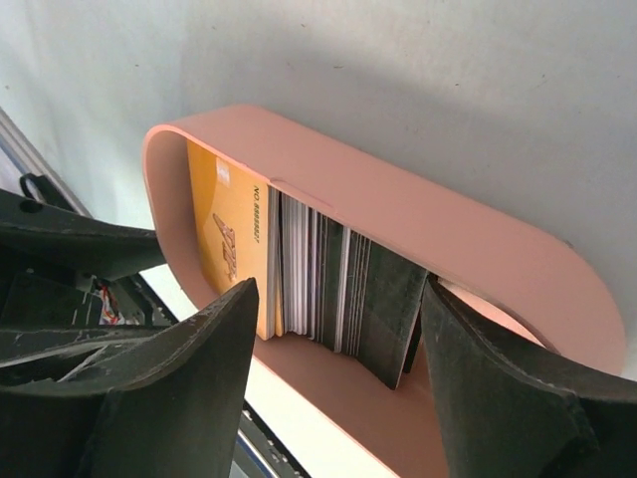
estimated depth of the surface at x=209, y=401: 9.6 cm.
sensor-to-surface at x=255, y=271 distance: 17.6 cm.
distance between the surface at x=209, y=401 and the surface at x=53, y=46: 31.2 cm.
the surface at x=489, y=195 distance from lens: 13.1 cm.
